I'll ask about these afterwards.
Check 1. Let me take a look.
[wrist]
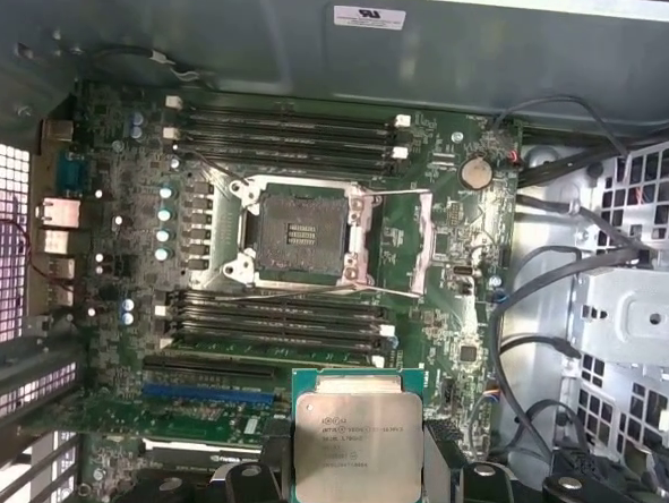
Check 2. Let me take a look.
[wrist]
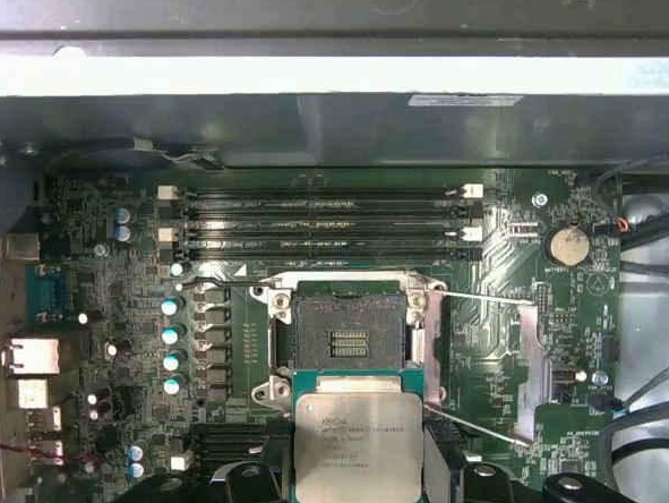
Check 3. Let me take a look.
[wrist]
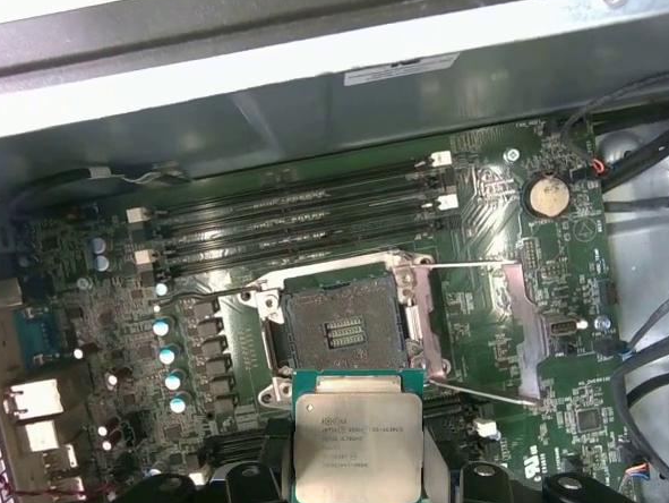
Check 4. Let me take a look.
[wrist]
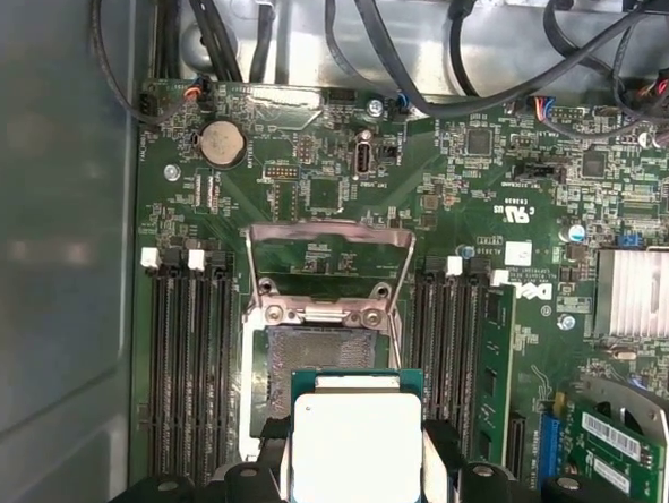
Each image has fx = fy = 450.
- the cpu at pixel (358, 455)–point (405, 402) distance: 0.9 inches
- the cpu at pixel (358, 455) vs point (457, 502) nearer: point (457, 502)
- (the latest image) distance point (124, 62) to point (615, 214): 9.7 inches
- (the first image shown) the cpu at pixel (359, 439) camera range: 5.7 inches
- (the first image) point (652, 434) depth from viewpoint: 9.7 inches
